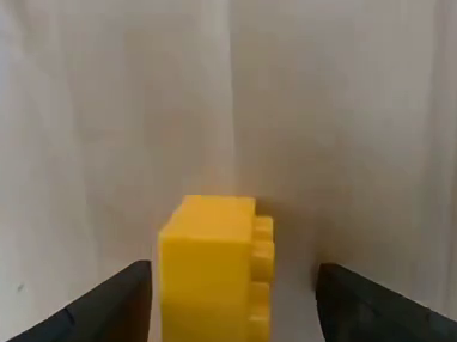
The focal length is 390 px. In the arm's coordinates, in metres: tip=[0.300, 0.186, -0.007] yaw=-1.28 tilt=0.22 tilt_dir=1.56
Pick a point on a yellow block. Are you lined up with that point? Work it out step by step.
Yellow block: pixel (207, 298)
Going straight down, the gripper lands at: (239, 280)
Gap right in the image: about -0.003 m
Gap up in the image: about 0.009 m (measured parallel to the ground, though from here the point appears below the landing spot)
Image right, in the arm's axes = (cos(yaw), sin(yaw)) = (cos(-1.28), sin(-1.28)) = (0.287, -0.958)
Image up, in the arm's axes = (-sin(yaw), cos(yaw)) = (0.958, 0.287)
Move = gap right * image right + gap up * image up = -0.003 * (0.287, -0.958) + 0.009 * (0.958, 0.287) = (0.008, 0.005) m
New position = tip + move = (0.300, 0.186) + (0.008, 0.005) = (0.308, 0.191) m
Distance to move = sqrt(0.008^2 + 0.005^2) = 0.009 m
Lined up (within 0.02 m)? 0.009 < 0.02, so yes
